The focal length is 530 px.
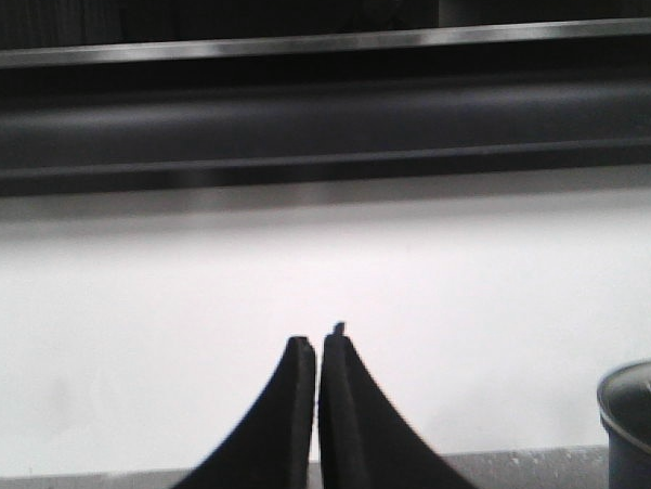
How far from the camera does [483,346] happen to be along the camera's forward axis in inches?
22.82

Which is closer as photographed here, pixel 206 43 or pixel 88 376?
pixel 206 43

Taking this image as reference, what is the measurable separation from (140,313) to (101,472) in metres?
0.183

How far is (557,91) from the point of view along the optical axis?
519 millimetres

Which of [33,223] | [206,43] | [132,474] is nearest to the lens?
[206,43]

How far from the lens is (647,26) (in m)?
0.481

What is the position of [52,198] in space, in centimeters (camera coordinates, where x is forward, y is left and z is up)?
(54.7, 28.0, 4.7)

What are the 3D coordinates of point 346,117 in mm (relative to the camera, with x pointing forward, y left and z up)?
(503, -20, 121)

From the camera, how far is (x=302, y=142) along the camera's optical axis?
0.493 m

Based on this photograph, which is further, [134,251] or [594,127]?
[134,251]

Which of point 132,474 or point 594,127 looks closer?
point 594,127

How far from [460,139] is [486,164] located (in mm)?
33

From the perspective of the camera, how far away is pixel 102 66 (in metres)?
0.484

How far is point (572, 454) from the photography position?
1.895 feet

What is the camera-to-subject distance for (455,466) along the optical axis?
0.569 meters

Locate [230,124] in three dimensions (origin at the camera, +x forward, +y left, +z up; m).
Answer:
(0.497, 0.090, 0.113)

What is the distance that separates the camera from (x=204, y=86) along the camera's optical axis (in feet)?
1.651

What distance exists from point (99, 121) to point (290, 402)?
0.478 meters

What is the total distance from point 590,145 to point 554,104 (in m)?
0.056

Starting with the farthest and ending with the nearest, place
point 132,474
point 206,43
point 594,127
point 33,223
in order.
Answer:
point 132,474 > point 33,223 > point 594,127 > point 206,43

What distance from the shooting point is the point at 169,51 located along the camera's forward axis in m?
0.475

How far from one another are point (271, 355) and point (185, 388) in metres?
0.099

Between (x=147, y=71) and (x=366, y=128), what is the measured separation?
8.26 inches
